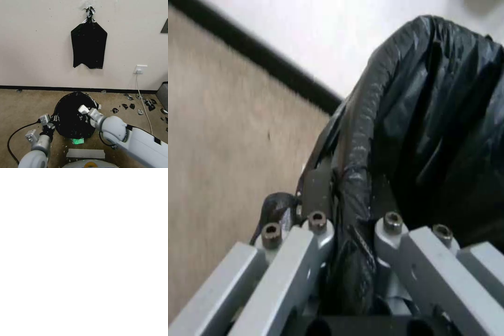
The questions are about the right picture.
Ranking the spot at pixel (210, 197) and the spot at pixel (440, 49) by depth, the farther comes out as the spot at pixel (210, 197).
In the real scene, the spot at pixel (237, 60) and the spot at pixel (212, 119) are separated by 149 mm, point to point.
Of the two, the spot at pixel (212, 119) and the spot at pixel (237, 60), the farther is the spot at pixel (237, 60).
